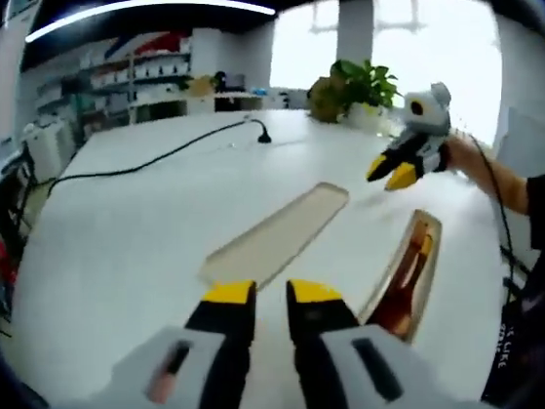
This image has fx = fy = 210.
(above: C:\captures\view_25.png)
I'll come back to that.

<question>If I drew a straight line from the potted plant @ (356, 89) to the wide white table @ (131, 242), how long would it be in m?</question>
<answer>1.017 m</answer>
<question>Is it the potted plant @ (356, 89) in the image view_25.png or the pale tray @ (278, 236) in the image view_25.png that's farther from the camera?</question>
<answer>the potted plant</answer>
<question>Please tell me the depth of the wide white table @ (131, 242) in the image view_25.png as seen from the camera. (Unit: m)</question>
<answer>0.179 m</answer>
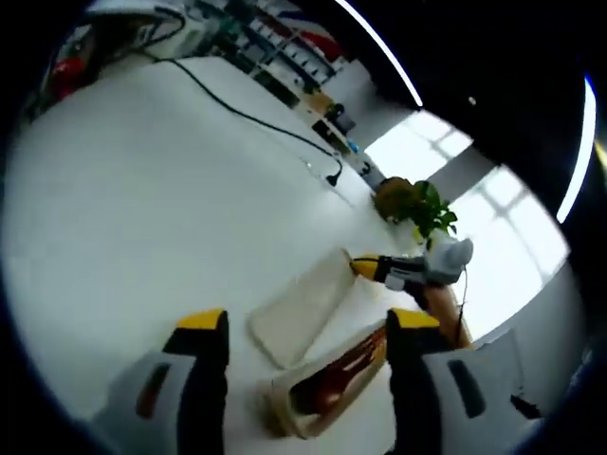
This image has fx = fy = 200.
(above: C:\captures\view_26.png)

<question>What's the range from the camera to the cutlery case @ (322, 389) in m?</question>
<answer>0.129 m</answer>
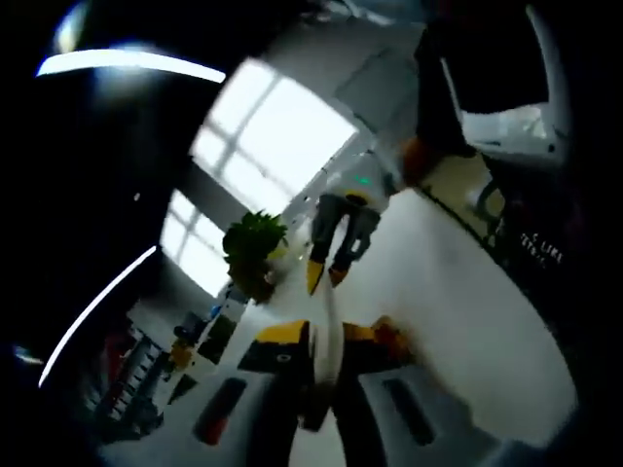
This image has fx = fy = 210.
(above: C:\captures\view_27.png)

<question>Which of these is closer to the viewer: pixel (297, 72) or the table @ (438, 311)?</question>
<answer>the table @ (438, 311)</answer>
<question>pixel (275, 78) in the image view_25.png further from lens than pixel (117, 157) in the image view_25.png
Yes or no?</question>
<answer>yes</answer>
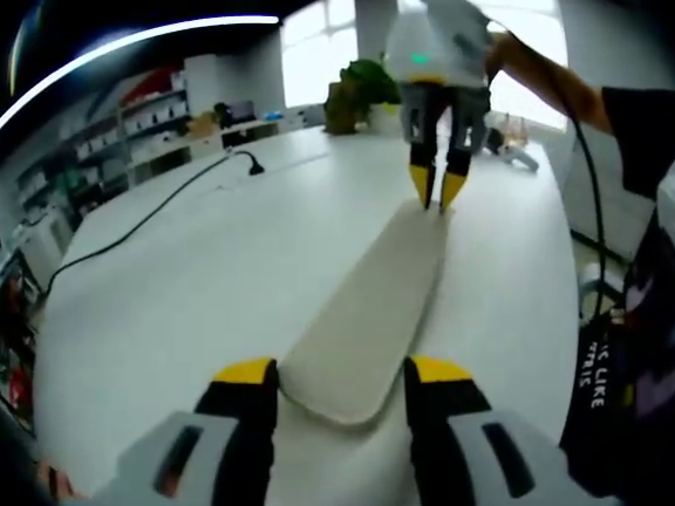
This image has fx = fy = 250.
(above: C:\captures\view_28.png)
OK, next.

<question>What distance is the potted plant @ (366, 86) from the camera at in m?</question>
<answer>0.807 m</answer>
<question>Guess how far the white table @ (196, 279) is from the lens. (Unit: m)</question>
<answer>0.221 m</answer>
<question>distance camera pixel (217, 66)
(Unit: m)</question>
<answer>3.300 m</answer>
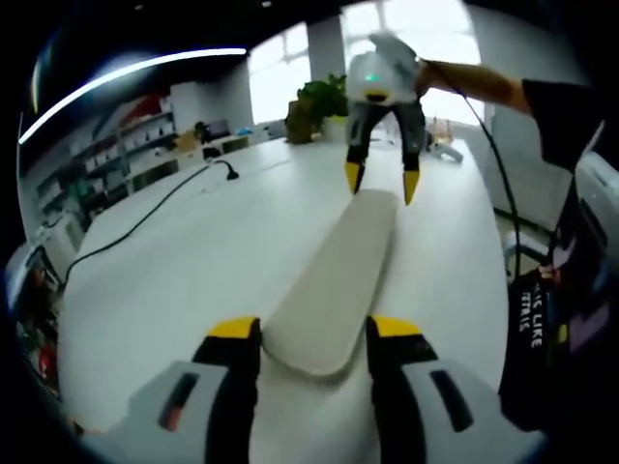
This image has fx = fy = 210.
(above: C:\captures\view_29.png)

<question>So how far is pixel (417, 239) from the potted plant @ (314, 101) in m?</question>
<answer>0.907 m</answer>
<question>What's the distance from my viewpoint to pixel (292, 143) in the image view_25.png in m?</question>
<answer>0.525 m</answer>
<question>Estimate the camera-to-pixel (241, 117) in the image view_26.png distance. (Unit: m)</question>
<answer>0.351 m</answer>
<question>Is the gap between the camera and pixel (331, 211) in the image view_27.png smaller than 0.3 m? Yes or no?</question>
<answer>yes</answer>
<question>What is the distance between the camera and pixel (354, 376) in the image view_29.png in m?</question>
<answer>0.102 m</answer>
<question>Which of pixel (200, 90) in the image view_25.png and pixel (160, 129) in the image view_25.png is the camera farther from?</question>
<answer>pixel (200, 90) in the image view_25.png</answer>
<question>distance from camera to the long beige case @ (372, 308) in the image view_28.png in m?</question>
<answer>0.151 m</answer>
